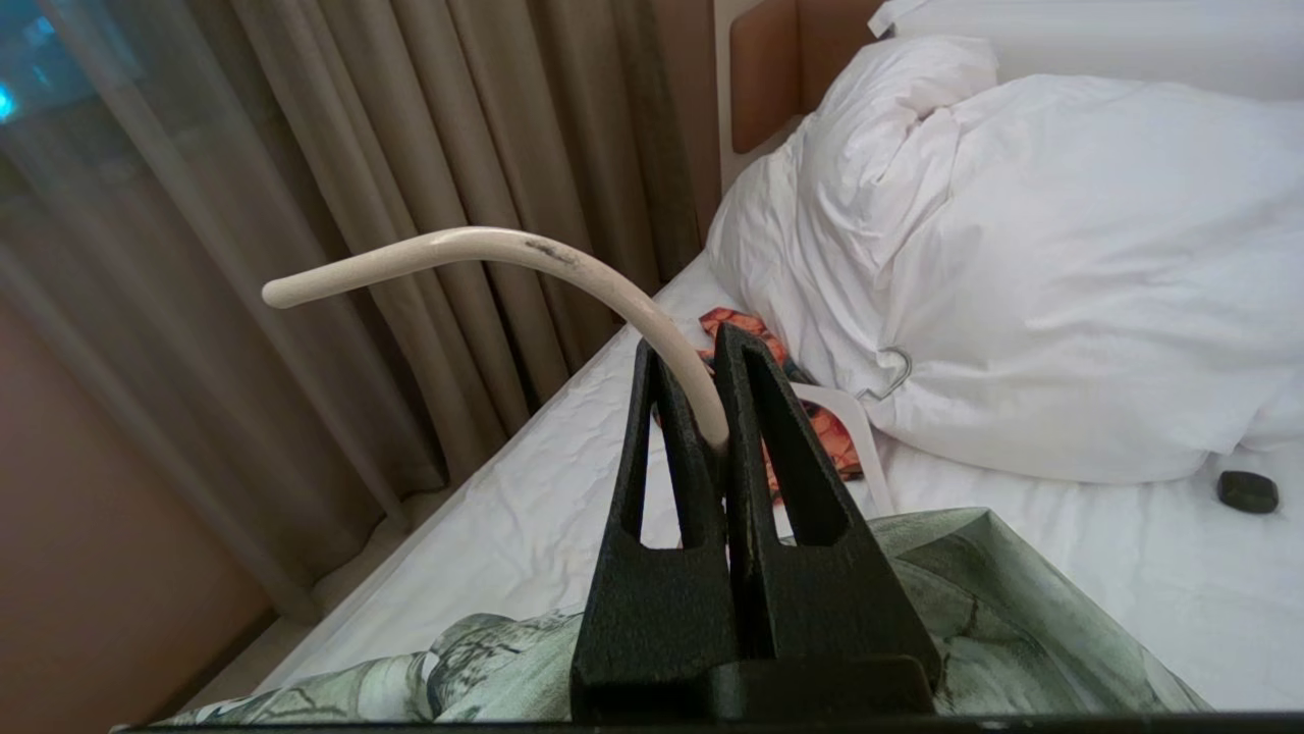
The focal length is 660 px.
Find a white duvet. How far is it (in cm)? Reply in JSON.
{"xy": [1034, 230], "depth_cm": 82.1}
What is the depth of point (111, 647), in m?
1.381
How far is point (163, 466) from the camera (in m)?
1.356
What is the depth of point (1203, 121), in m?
0.818
